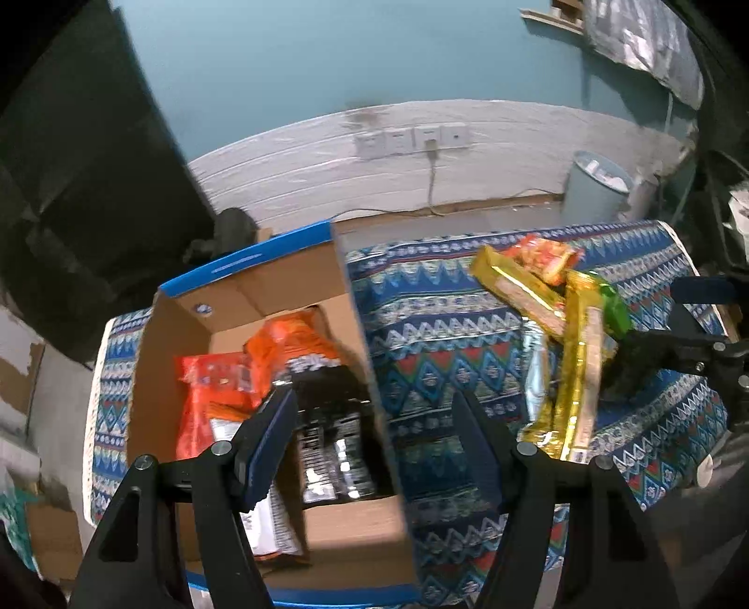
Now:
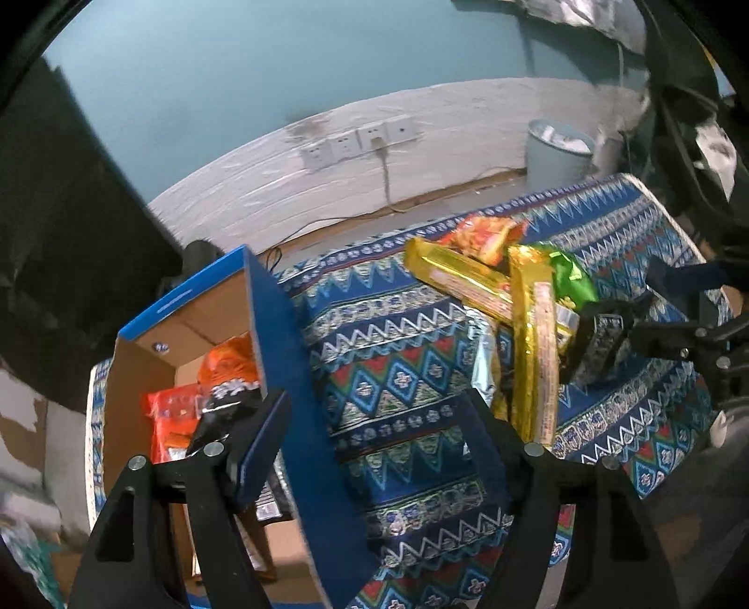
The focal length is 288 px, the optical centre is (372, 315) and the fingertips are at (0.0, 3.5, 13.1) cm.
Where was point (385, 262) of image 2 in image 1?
[451, 263]
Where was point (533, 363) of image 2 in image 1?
[581, 376]
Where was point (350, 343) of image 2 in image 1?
[418, 334]
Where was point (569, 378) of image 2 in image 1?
[602, 395]
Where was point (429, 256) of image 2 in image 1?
[498, 266]
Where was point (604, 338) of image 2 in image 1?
[634, 365]
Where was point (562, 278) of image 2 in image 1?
[605, 306]
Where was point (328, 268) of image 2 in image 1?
[397, 259]
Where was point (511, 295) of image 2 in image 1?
[565, 314]
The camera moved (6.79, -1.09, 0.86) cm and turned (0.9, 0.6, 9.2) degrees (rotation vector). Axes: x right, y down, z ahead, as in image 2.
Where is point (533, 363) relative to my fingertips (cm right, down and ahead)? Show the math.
In image 1: (581, 376)
Lens distortion: too large to triangulate
Depth by eye: about 20.1 cm
Right of the camera: about 12.7 cm
Down from the camera: about 3.8 cm
Offset = (right, down, depth) - fingertips = (12.7, 3.8, 20.1) - (0.0, 3.5, 13.1) = (12.7, 0.3, 7.0) cm
Between the fingers? no
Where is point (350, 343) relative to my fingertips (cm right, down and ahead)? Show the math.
In image 1: (418, 334)
Lens distortion: small
Without the rotation = (418, 334) rotated by (-0.9, -0.6, -9.2) degrees = (418, 331)
Disparity in x = 418 - 350 = 68 px
Pixels from centre = 418 - 372 = 46 px
Depth = (focal length * move right - pixels from centre * move ahead) / disparity = (288 * 6.79 - 46 * 0.86) / 68 = (1955.52 - 39.56) / 68 = 1915.96 / 68 = 28.2 cm
Right of the camera = (x - centre x) * depth / focal length = (350 - 372) * 28.2 / 288 = -2.2 cm
Down from the camera = (y - centre y) * depth / focal length = (343 - 315) * 28.2 / 288 = 2.7 cm
Offset = (right, down, depth) - fingertips = (-2.2, 2.7, 28.2) - (0.0, 3.5, 13.1) = (-2.2, -0.8, 15.1) cm
Between the fingers? no
